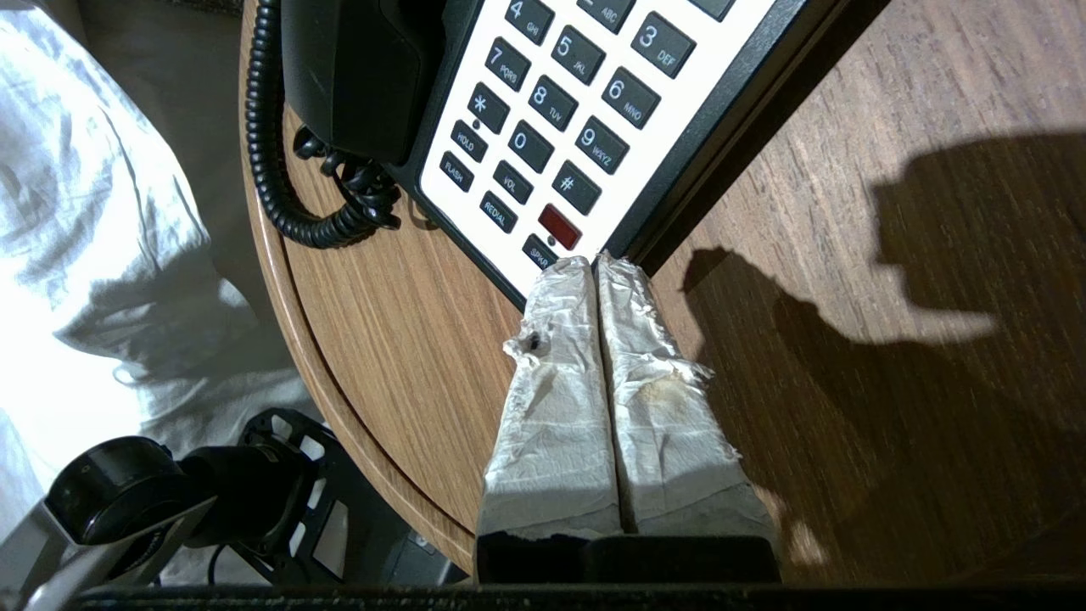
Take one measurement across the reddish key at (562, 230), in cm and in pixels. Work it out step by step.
Actual size ~ 1.5 cm
Edge pixels: (542, 211), (576, 243)
Apparent size = sqrt((576 - 542)**2 + (243 - 211)**2) = 47 px
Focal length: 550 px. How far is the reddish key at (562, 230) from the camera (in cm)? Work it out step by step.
Distance = focal length * actual size / apparent size = 550 * 1.5 / 47 = 17.6 cm
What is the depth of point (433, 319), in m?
0.250
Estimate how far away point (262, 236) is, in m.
0.303
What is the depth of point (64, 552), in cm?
36.6
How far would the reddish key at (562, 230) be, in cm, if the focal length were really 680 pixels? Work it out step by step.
Distance = focal length * actual size / apparent size = 680 * 1.5 / 47 = 21.7 cm
